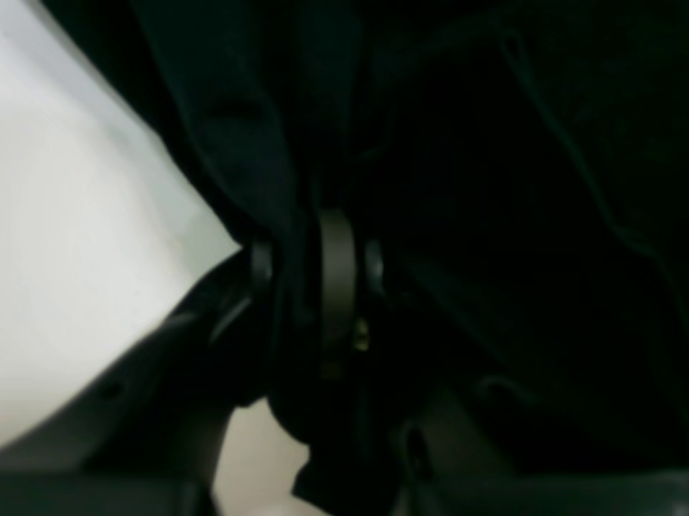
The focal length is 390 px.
- Let me know the depth of the spot at pixel (127, 319). Answer in cm.
- 12.9 centimetres
- How far from the camera would you say the spot at pixel (235, 163) is? Answer in cm.
- 9.8 centimetres
- Now find how far the spot at pixel (90, 179) is from the spot at pixel (149, 292). Answer in cm.
- 4.0 centimetres
- What is the distance between the camera and the spot at pixel (149, 292)? Answer in cm.
- 12.6 centimetres
